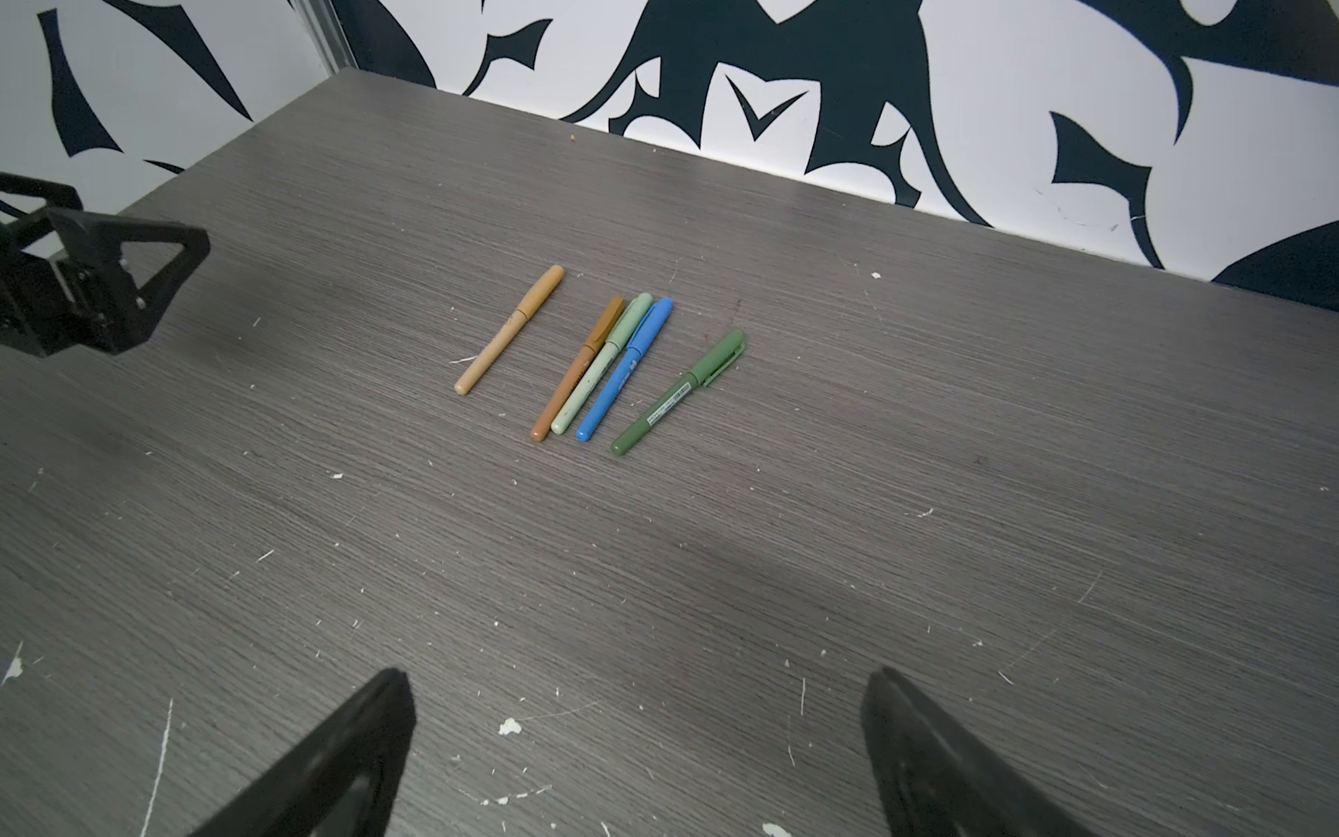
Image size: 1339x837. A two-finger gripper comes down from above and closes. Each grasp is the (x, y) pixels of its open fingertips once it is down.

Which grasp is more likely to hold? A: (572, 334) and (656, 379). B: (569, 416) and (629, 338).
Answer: A

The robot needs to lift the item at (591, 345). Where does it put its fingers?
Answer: [[570, 352], [644, 382]]

